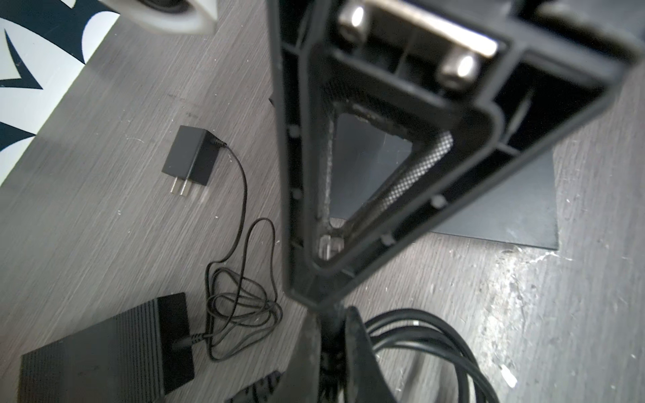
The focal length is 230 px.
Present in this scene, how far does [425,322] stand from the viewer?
134 mm

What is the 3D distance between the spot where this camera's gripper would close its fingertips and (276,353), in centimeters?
12.0

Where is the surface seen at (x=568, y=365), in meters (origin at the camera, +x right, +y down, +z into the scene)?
(0.153, 0.104, 0.145)

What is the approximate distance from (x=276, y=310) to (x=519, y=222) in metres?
0.191

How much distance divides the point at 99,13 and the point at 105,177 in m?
0.284

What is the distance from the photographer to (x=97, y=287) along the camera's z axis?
0.233m

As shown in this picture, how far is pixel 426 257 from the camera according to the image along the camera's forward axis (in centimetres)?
17.7

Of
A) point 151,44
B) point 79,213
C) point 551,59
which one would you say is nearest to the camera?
point 551,59

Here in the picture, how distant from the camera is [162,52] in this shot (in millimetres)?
311

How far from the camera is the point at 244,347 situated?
186 mm

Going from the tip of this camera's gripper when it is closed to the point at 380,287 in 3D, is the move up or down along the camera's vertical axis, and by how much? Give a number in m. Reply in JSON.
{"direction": "down", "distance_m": 0.019}

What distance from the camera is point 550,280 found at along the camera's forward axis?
0.518 feet

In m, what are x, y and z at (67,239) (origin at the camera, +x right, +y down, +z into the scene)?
(-0.302, 0.050, 0.259)

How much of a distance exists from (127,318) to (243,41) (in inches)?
11.68

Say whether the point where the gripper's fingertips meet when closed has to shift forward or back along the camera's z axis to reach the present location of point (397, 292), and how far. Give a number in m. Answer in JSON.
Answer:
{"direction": "forward", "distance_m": 0.081}

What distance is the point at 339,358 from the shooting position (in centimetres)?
8.3

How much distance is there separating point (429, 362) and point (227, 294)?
0.544ft

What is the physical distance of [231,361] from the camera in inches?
7.37

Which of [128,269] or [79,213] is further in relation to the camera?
[79,213]

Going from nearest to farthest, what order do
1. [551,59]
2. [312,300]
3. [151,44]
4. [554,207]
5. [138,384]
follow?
[551,59]
[312,300]
[554,207]
[138,384]
[151,44]

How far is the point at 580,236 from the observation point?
0.526ft

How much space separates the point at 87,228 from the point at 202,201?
14.9 cm

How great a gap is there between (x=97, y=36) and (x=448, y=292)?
593mm

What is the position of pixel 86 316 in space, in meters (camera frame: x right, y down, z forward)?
(-0.246, 0.116, 0.227)

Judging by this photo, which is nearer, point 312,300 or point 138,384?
point 312,300

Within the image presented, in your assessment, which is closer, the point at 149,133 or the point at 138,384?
the point at 138,384

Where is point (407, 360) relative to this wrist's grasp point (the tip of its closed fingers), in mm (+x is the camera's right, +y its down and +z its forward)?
(56, 62, 69)
